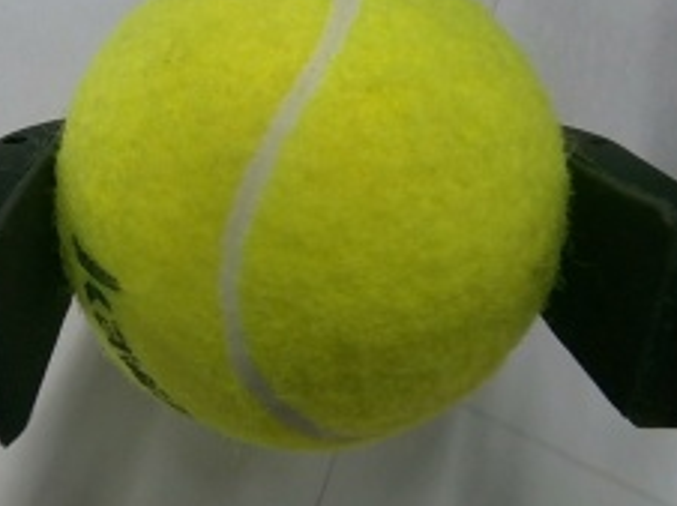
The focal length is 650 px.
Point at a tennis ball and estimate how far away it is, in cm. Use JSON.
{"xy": [313, 172], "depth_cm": 5.6}
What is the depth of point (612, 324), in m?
0.09
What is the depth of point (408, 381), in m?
0.06
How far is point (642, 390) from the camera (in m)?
0.08
